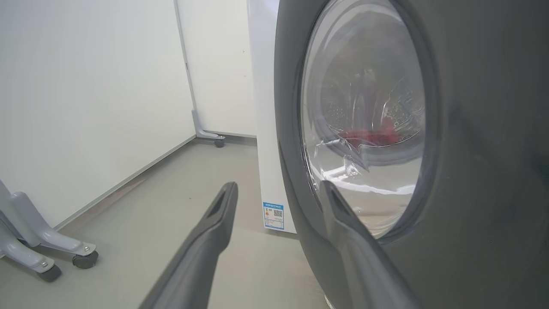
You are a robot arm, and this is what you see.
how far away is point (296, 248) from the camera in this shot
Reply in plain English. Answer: Point (296, 248) sits 0.625 metres from the camera.
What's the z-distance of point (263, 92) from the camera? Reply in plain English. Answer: The distance between the lens and point (263, 92) is 0.434 metres.
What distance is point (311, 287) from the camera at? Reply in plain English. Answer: From the viewpoint of this photo, point (311, 287) is 0.533 metres away.
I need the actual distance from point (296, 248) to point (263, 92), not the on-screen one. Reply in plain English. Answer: Point (296, 248) and point (263, 92) sit about 0.453 metres from each other.
